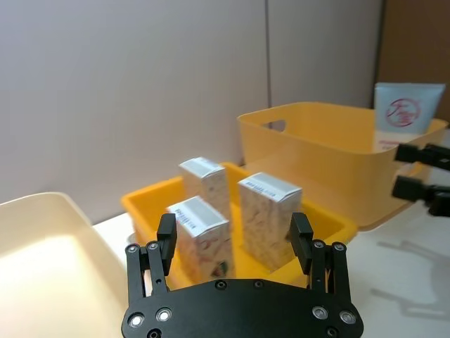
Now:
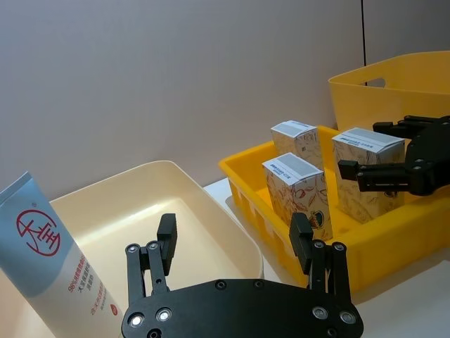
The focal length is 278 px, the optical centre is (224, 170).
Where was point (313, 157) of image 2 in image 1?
[220, 197]
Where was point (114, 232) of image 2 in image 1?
out of view
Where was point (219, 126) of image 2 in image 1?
[124, 155]
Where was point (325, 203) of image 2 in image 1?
[230, 253]
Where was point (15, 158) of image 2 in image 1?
out of view
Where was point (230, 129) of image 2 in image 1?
[136, 159]
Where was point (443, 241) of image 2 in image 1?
hidden
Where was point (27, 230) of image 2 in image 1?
out of view
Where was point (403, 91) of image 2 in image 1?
[300, 140]
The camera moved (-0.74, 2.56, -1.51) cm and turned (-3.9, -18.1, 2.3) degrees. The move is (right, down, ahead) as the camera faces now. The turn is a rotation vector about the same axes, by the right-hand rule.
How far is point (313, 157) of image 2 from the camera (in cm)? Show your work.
Same point in image 1: (220, 197)
Lens distortion: small
Without the rotation = (220, 197) rotated by (3.9, 18.1, -2.3) degrees = (311, 177)
Disparity in y = 177 - 157 = 20 px
Pixels from centre = 177 - 170 = 7 px
Depth = (focal length * move down - pixels from centre * move ahead) / disparity = (278 * 2.56 - 7 * (-1.51)) / 20 = (711.68 - (-10.57)) / 20 = 722.25 / 20 = 36.1 cm
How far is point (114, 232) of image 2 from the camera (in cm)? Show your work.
Same point in image 1: out of view, so can't triangulate
Estimated depth ≈ 43.6 cm
